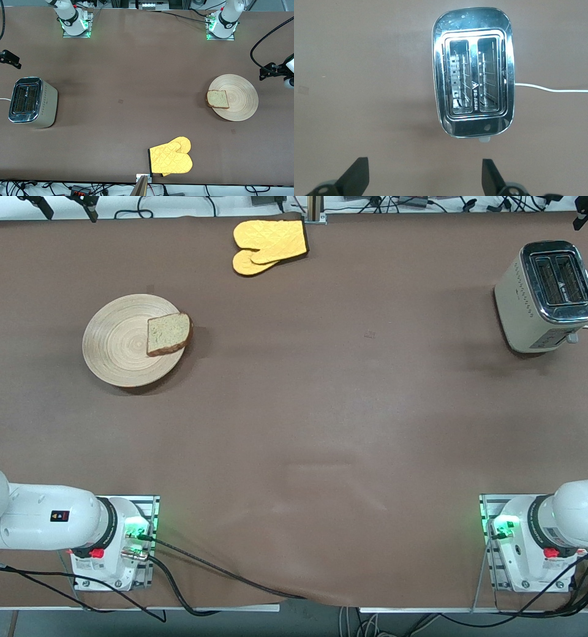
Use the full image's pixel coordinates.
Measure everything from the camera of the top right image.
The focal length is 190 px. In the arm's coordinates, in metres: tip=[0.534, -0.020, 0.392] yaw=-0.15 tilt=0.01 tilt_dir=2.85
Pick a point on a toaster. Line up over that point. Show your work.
Toaster: pixel (474, 72)
Spot straight below the gripper: (436, 97)
Gap right in the picture: about 0.077 m
Gap up in the picture: about 0.074 m
Picture right, in the arm's axes = (cos(yaw), sin(yaw)) = (cos(-0.15), sin(-0.15)) = (0.989, -0.149)
Picture up, in the arm's axes = (-sin(yaw), cos(yaw)) = (0.149, 0.989)
Move = gap right * picture right + gap up * picture up = 0.077 * (0.989, -0.149) + 0.074 * (0.149, 0.989) = (0.087, 0.062) m
New position = tip + move = (0.534, -0.020) + (0.087, 0.062) = (0.621, 0.042) m
Distance to move = sqrt(0.087^2 + 0.062^2) = 0.107 m
Lined up already (within 0.02 m)? 0.107 >= 0.02, so no
